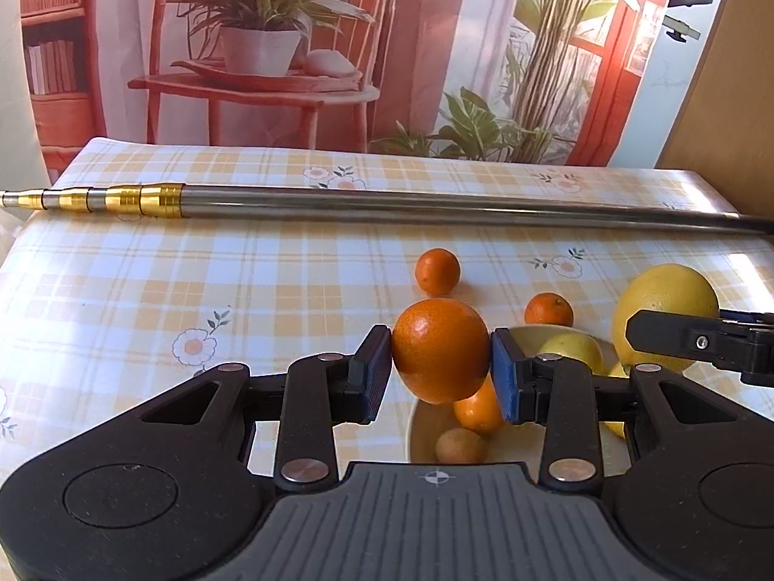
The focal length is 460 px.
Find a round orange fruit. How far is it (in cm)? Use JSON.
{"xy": [441, 340], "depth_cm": 13.7}
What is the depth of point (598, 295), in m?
0.387
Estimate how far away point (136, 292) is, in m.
0.283
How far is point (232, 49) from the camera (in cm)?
66.7
